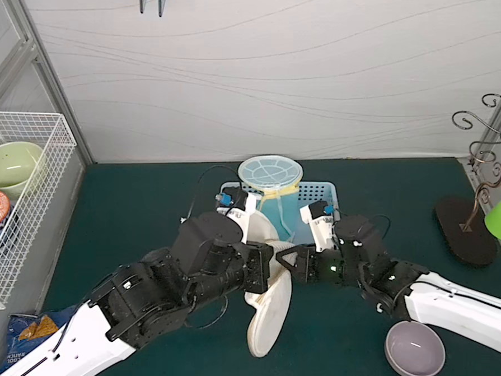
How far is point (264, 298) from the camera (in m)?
0.670
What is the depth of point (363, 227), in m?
0.645
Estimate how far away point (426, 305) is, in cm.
57.0
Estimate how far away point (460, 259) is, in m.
1.009
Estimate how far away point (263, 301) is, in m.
0.669
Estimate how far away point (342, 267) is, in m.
0.695
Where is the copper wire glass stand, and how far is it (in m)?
(467, 228), 1.056 m
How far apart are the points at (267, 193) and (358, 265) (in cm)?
43.2
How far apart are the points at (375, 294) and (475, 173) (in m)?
0.803
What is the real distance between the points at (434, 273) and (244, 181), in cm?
56.4
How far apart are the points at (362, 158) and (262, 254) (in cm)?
80.4
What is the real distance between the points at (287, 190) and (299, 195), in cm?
6.6
